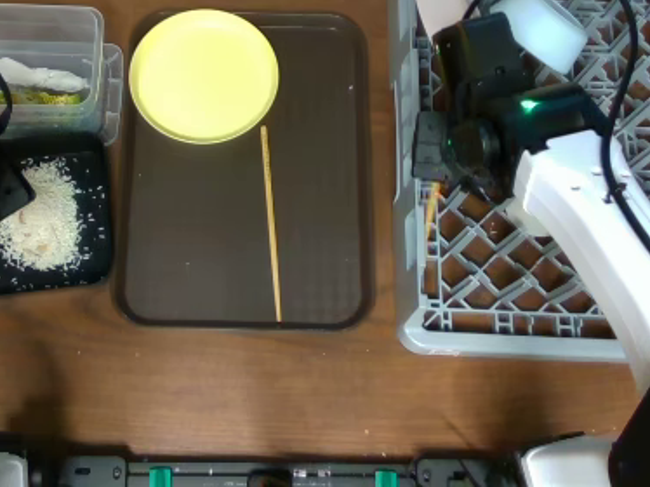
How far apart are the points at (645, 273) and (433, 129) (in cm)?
30.0
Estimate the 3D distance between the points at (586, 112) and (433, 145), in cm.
19.9
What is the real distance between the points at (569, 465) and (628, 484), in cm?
13.6
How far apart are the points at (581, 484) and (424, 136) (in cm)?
31.6
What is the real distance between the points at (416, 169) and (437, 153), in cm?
2.4
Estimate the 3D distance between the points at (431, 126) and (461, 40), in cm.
12.2
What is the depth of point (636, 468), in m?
0.45
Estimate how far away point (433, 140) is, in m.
0.74
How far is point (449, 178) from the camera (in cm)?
73.8
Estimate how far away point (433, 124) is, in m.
0.74
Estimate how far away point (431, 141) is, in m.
0.74
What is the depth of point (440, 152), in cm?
73.5
